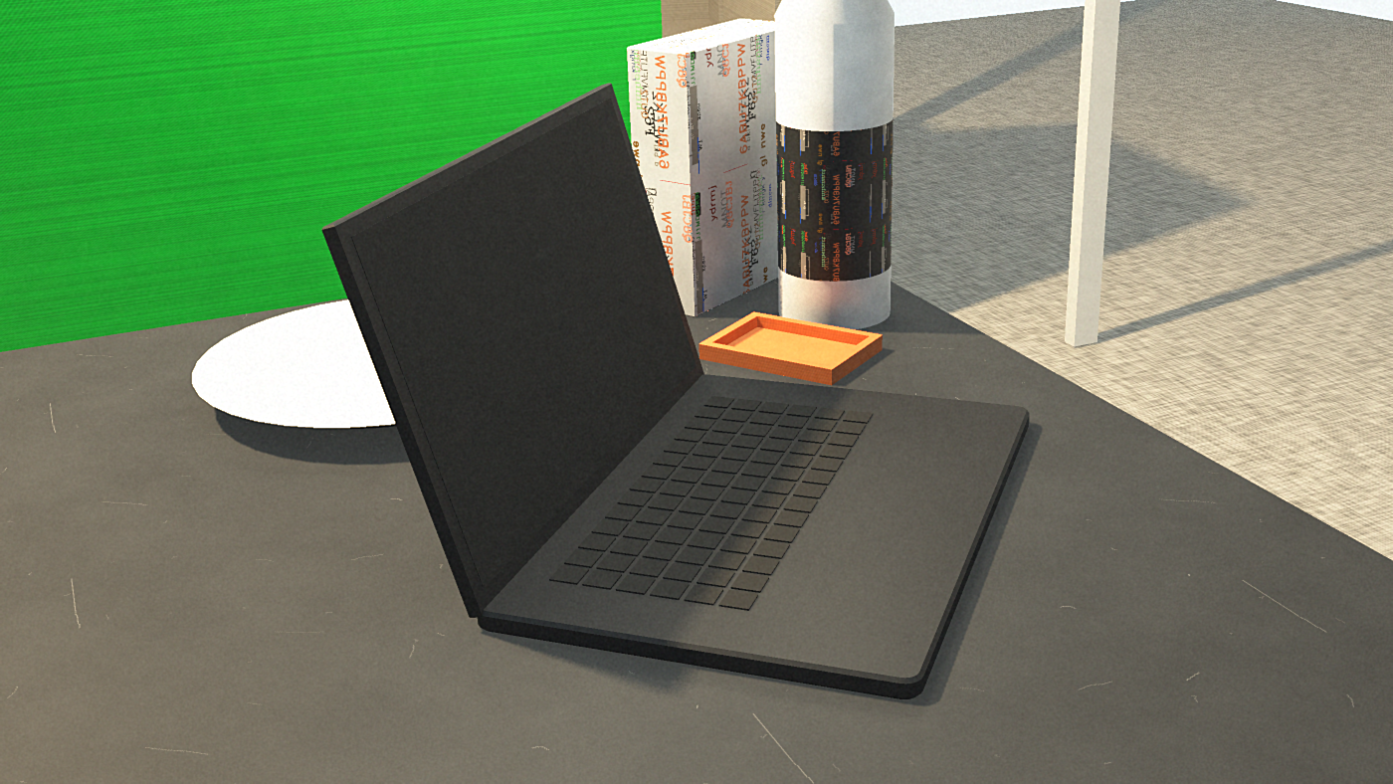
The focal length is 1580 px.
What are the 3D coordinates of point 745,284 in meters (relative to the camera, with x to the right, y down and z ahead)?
(0.040, -0.089, 1.298)

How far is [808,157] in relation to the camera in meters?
1.166

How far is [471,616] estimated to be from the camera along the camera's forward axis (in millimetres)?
812

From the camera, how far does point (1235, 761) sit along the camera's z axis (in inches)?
27.21

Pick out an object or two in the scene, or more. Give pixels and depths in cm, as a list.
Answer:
- tray [791,347]: 117.3 cm

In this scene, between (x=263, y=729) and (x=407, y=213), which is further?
(x=407, y=213)

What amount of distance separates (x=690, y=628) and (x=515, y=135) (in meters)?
0.316

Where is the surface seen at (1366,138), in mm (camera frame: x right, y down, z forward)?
(1856, -701, 4378)

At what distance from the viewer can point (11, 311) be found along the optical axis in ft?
5.104

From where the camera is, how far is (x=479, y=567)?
0.813 metres

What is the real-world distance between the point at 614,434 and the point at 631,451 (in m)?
0.023

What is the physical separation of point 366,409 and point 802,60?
39.8cm

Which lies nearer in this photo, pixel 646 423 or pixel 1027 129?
pixel 646 423

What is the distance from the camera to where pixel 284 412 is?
107.7 cm

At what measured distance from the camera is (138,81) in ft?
5.019

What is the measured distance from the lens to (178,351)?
1216 mm

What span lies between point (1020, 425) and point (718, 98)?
0.375 metres
